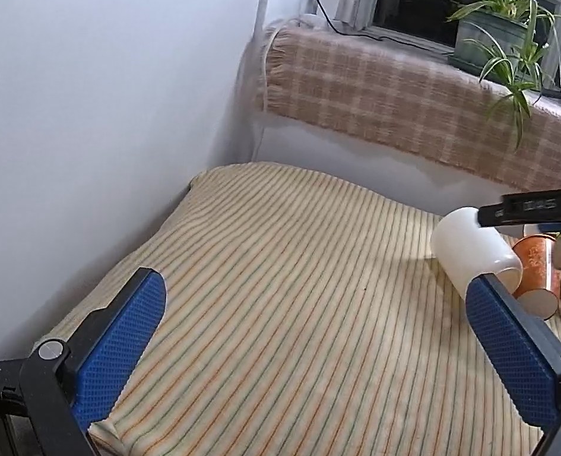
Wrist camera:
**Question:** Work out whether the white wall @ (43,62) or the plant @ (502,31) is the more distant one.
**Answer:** My answer is the plant.

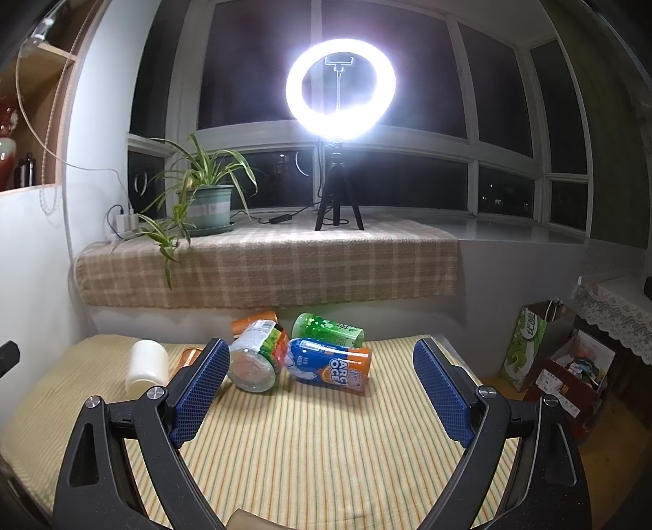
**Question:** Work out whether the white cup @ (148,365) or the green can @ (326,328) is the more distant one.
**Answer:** My answer is the green can.

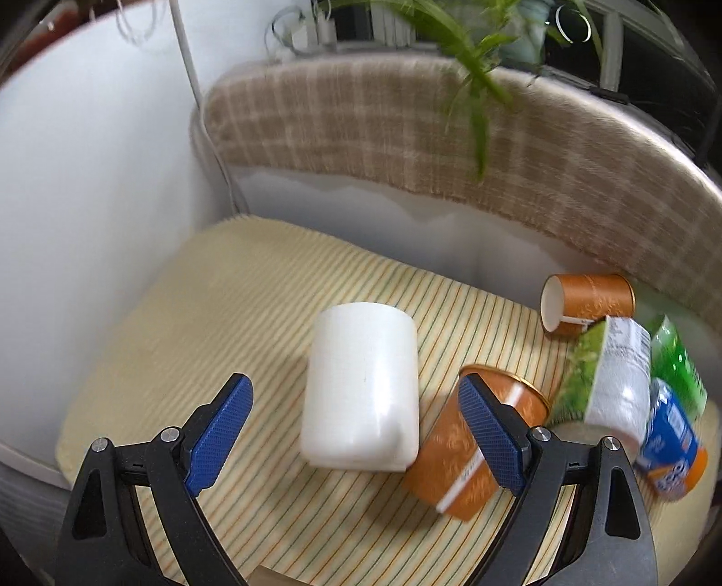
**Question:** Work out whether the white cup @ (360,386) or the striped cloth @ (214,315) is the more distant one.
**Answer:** My answer is the striped cloth.

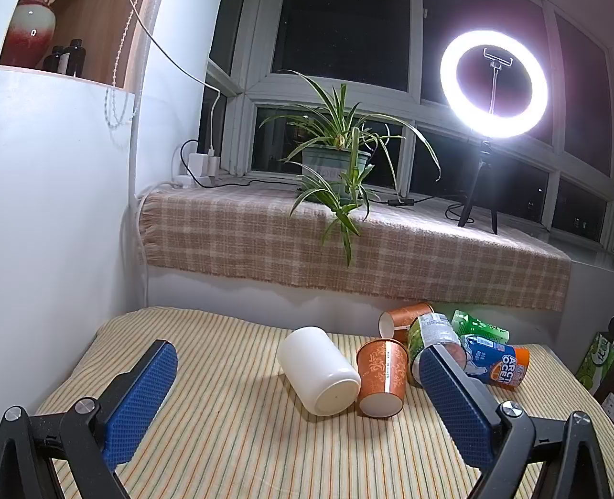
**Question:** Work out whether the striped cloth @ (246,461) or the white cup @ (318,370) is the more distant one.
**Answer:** My answer is the white cup.

